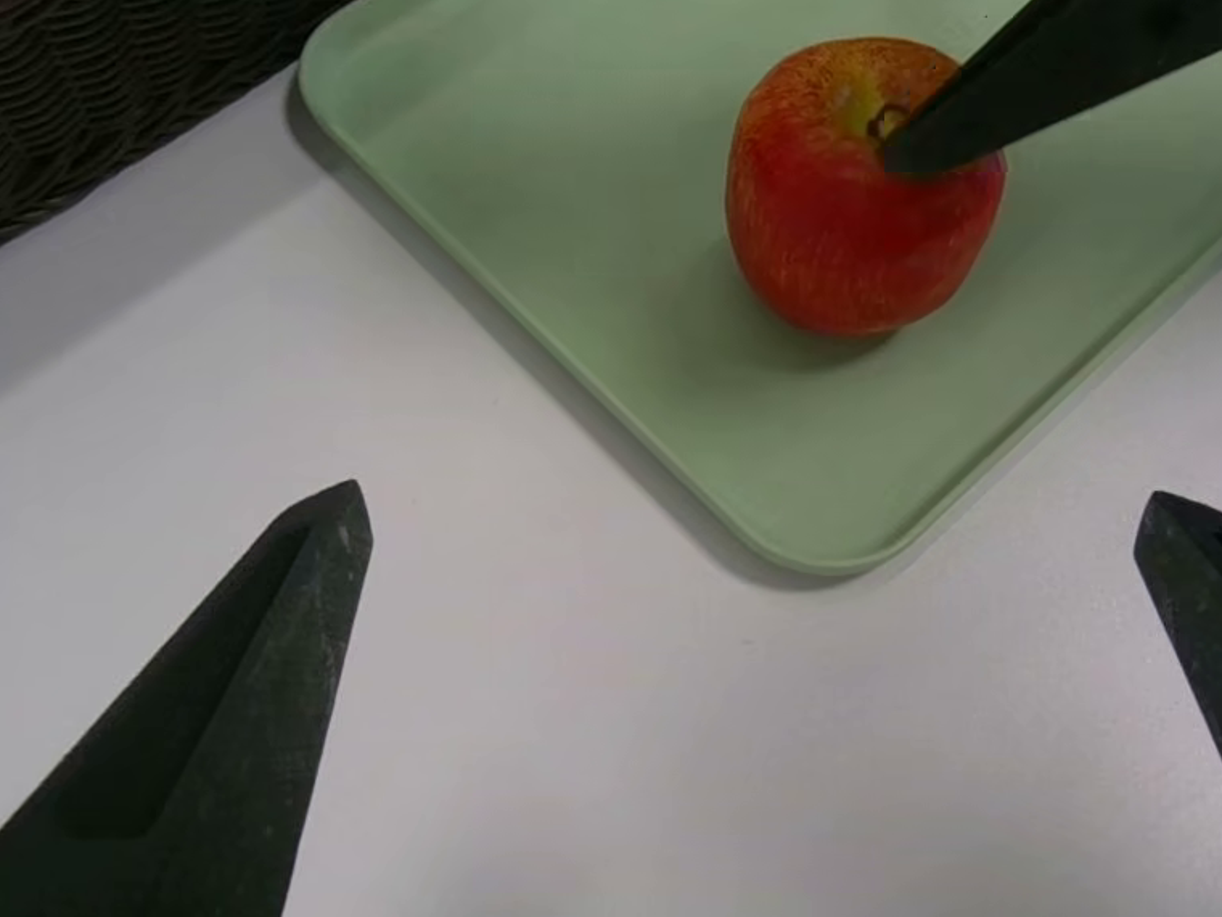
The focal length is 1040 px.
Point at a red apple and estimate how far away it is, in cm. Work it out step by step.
Location: (852, 237)
Opposite edges: (850, 334), (880, 38)
Span in the image = sqrt((880 - 850)**2 + (334 - 38)**2) = 298 px
Actual span ~ 8.1 cm
Depth = focal length * actual span / span in the image = 1040 * 8.1 / 298 = 28.3 cm
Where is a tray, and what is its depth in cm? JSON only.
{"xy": [524, 89], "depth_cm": 36.1}
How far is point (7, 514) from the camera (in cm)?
29.9
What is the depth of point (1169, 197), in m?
0.353
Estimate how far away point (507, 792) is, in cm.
27.3
